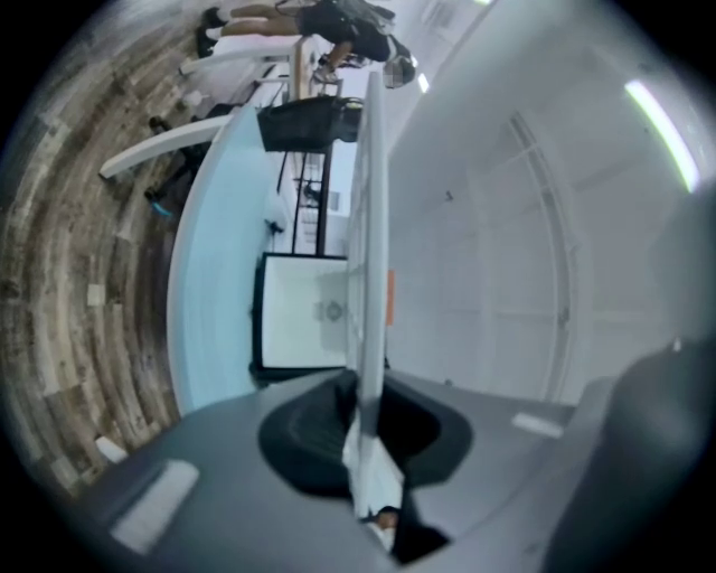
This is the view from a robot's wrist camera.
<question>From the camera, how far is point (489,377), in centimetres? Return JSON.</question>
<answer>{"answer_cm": 218.1}</answer>
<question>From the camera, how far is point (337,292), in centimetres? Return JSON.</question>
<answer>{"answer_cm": 78.0}</answer>
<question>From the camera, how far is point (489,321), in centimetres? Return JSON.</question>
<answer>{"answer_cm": 231.8}</answer>
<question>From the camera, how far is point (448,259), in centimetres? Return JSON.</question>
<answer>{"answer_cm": 313.6}</answer>
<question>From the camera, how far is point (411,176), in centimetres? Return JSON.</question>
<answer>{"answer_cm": 285.9}</answer>
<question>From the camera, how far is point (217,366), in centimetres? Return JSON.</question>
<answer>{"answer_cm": 29.4}</answer>
